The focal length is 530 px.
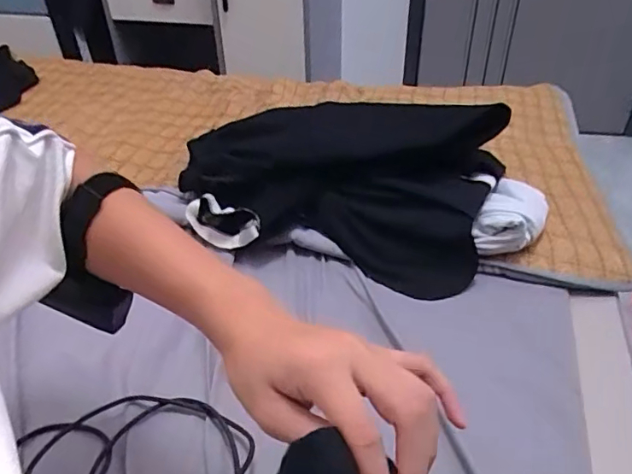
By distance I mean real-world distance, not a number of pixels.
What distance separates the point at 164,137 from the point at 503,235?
2.006 feet

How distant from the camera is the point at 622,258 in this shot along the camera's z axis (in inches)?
26.76

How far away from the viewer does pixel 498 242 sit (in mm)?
647

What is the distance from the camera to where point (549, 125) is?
0.980 metres

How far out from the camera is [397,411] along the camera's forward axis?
10.19 inches

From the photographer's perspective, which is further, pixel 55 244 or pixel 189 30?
pixel 189 30

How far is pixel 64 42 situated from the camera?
5.603ft

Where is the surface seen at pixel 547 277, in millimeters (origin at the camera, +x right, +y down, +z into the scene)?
(287, 51, 641)

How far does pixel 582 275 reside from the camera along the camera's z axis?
2.114 feet

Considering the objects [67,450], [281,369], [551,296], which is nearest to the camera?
[281,369]

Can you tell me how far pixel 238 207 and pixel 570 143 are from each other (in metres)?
0.577

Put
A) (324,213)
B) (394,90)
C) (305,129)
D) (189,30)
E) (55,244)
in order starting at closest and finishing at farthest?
1. (55,244)
2. (324,213)
3. (305,129)
4. (394,90)
5. (189,30)

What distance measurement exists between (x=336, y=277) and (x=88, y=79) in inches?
31.99

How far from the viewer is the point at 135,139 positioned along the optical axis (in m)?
0.963

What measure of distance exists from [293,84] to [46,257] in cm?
86.1

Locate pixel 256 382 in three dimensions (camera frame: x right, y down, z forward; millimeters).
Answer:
(-32, 80, 288)

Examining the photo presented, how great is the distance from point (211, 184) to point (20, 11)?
1363mm

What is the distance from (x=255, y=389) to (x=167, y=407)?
0.901ft

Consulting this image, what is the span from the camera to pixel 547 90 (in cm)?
110.2

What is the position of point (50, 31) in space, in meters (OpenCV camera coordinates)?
(-0.831, -0.645, 1.693)

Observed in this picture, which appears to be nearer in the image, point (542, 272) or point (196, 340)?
point (196, 340)

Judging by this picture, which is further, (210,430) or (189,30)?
(189,30)

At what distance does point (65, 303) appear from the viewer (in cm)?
40.4
